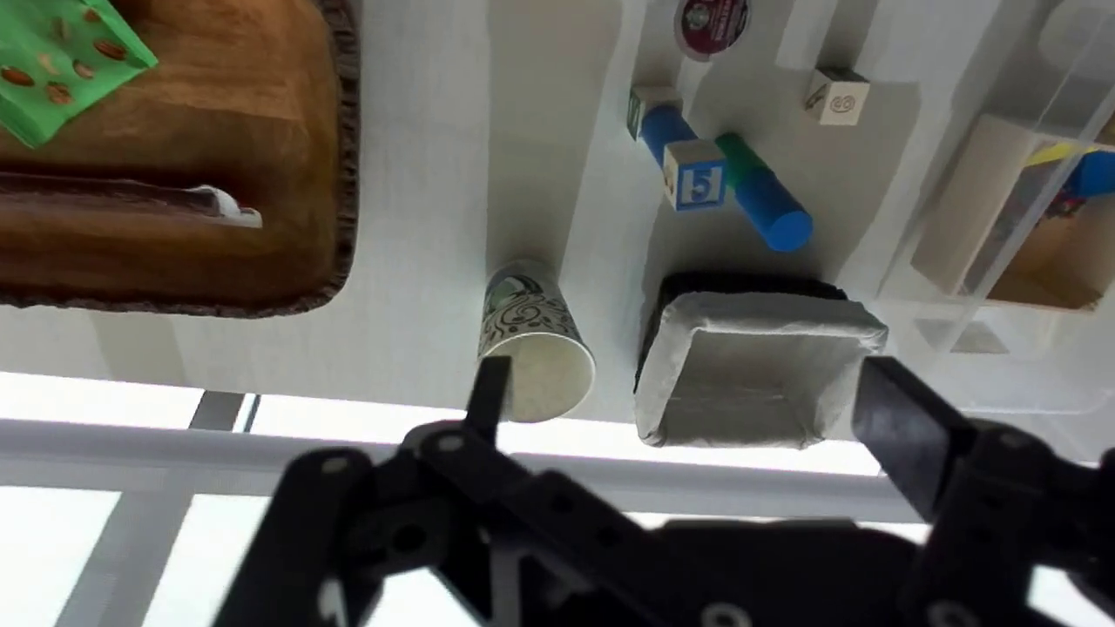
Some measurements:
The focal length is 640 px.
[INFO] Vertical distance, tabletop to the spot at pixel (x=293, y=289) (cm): 5.4
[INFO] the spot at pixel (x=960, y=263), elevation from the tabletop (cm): 6.8
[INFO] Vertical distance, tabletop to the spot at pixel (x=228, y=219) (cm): 2.8
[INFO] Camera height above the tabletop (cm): 44.1
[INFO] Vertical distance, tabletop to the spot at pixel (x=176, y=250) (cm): 2.6
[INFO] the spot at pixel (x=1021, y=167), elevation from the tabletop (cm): 7.5
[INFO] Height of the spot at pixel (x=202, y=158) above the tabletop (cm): 1.6
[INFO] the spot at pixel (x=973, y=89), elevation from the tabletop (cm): 0.0
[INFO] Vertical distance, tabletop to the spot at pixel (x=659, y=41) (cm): 0.0
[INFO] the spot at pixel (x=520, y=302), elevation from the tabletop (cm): 7.2
